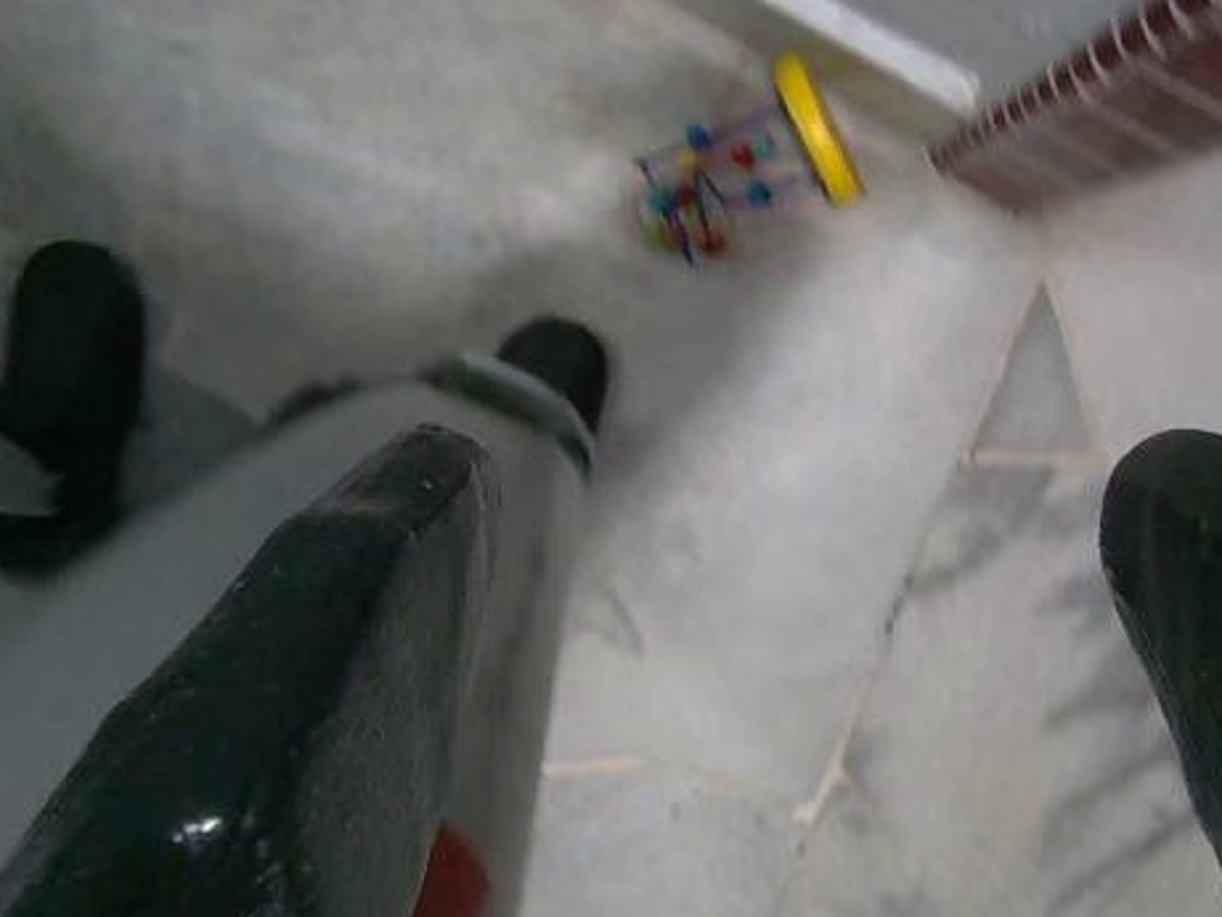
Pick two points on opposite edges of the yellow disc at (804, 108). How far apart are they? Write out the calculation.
True size: about 8.0 cm
Opposite edges: (780, 56), (849, 200)
Apparent size = sqrt((849 - 780)^2 + (200 - 56)^2) = 160 px
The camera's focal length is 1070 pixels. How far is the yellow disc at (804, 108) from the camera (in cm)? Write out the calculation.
Distance = focal length * true size / apparent size = 1070 * 8.0 / 160 = 53.5 cm
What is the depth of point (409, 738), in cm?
7.8
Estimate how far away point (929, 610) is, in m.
0.646
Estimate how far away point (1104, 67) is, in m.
0.374
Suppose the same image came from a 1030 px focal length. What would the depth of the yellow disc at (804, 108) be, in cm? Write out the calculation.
Distance = focal length * true size / apparent size = 1030 * 8.0 / 160 = 51.5 cm
